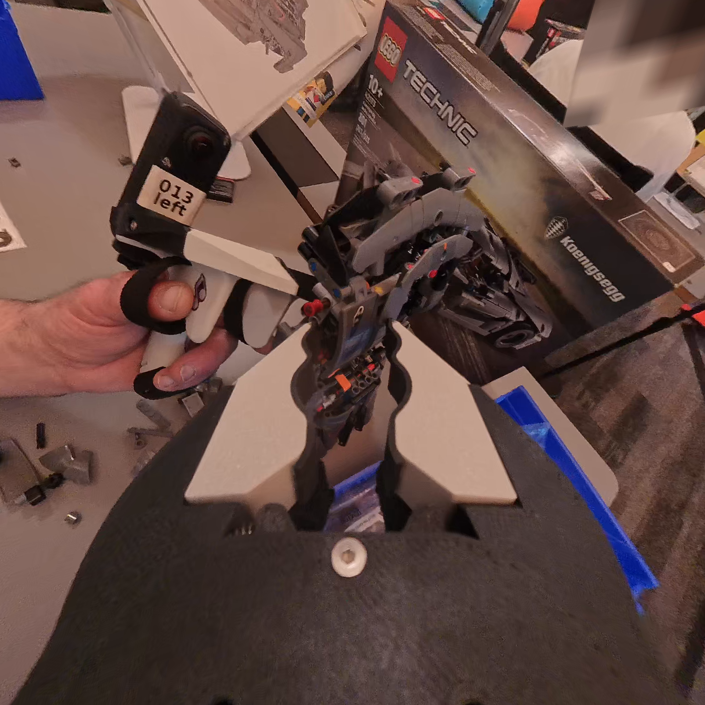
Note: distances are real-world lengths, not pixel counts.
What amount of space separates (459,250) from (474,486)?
13.9 cm

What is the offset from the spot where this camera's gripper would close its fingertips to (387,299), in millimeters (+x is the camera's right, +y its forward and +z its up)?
(17, -9, 11)

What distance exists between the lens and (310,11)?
33.0 centimetres

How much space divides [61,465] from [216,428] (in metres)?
0.31

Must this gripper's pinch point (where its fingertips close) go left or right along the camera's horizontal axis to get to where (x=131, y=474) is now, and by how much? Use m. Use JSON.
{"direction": "left", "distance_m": 0.212}

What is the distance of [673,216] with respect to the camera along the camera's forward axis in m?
1.34

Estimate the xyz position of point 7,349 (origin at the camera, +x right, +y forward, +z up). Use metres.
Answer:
(-0.226, 0.194, 0.002)

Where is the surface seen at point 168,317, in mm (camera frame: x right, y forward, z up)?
(-106, 171, 21)

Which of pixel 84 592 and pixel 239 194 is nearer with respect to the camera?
pixel 84 592

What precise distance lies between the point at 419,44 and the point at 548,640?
0.43 meters

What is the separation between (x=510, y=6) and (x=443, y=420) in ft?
4.91

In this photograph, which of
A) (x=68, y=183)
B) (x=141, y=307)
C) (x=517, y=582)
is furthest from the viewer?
(x=68, y=183)

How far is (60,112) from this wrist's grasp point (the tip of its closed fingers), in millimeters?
635

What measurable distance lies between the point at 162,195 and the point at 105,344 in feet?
0.37

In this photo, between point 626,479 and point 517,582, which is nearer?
point 517,582

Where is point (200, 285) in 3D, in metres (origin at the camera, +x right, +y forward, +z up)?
(-0.087, 0.169, 0.039)

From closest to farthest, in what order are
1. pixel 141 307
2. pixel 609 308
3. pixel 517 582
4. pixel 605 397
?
pixel 517 582 < pixel 141 307 < pixel 609 308 < pixel 605 397

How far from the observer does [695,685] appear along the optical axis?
1131mm

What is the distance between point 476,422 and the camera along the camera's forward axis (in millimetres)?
80

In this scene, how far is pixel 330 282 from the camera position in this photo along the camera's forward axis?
13.0cm

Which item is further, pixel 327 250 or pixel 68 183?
pixel 68 183

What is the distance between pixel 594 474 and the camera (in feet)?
1.46

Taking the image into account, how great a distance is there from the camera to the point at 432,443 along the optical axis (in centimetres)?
7.4

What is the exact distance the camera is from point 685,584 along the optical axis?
51.71 inches

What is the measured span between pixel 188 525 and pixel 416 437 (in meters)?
0.05

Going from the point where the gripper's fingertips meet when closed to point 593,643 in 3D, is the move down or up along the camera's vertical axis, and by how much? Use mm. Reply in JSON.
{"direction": "down", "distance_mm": 55}

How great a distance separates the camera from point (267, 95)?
35.1cm
